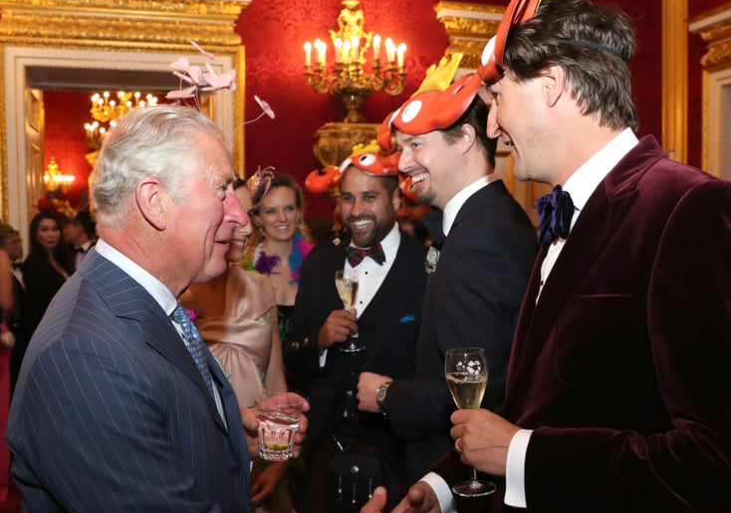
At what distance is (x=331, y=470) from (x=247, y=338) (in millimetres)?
788

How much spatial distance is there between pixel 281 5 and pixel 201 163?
652 centimetres

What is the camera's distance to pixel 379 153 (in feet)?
12.1

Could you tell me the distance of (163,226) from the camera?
149 centimetres

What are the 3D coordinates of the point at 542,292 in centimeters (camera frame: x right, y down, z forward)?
(31, 6, 149)

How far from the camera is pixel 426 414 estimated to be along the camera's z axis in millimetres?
2341

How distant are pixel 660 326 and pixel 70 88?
7658 millimetres

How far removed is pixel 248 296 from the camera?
3256 millimetres

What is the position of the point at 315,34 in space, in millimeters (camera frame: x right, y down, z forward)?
(-452, -2001, 7760)

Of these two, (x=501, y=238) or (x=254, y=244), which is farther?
(x=254, y=244)

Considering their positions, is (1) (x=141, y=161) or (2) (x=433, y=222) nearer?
(1) (x=141, y=161)

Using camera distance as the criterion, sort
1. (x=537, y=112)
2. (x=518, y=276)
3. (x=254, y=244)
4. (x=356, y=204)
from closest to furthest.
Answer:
1. (x=537, y=112)
2. (x=518, y=276)
3. (x=356, y=204)
4. (x=254, y=244)

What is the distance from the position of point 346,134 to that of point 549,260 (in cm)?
608

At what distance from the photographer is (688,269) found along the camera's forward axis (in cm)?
127

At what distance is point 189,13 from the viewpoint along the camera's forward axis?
7.33 metres

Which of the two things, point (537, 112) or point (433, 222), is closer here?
point (537, 112)

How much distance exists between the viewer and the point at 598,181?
5.02 feet

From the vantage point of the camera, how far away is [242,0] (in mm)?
7447

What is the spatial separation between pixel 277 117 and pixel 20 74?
213cm

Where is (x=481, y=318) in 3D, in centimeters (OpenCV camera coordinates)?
(30, 16, 219)

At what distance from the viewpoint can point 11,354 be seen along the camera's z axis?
6197 mm

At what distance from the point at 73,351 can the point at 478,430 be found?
0.70 metres

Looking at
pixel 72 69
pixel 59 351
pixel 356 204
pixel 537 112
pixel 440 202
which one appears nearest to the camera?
pixel 59 351
